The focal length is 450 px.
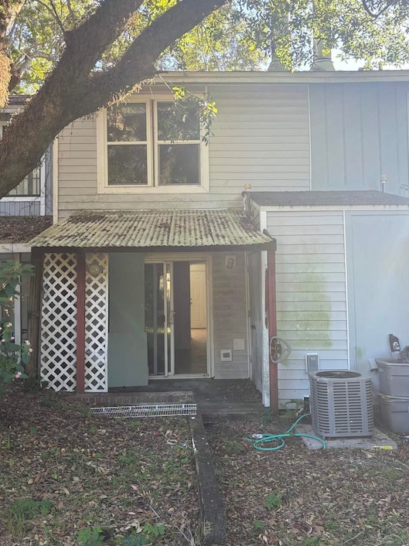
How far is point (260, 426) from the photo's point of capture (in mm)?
6301

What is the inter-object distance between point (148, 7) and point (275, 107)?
2913 mm

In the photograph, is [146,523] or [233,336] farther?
[233,336]

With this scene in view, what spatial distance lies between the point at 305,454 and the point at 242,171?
527cm

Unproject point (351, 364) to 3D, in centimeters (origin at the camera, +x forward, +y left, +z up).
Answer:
(683, -219, -136)

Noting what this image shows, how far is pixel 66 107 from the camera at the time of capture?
4.79 m

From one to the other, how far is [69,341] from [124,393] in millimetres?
1225

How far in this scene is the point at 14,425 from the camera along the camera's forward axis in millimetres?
5418

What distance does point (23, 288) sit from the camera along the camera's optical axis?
9573 mm

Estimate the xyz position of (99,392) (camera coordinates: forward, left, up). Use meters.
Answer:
(7.26, 1.66, -1.88)

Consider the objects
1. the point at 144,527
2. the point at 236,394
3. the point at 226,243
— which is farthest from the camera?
the point at 236,394

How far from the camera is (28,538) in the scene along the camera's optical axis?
3441mm

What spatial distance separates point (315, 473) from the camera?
485cm

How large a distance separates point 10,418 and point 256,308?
4218 millimetres

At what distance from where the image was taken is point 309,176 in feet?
28.6

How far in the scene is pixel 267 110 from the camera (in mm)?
8654

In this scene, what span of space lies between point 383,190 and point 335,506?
626cm

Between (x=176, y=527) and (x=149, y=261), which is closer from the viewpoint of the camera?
(x=176, y=527)

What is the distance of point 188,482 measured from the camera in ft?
14.4

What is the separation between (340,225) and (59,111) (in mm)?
4337

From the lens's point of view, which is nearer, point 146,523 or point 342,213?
point 146,523

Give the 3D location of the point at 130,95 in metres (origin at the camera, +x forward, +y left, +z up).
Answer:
(8.41, 1.40, 3.36)

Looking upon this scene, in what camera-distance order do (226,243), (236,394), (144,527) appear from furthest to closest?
(236,394) > (226,243) > (144,527)
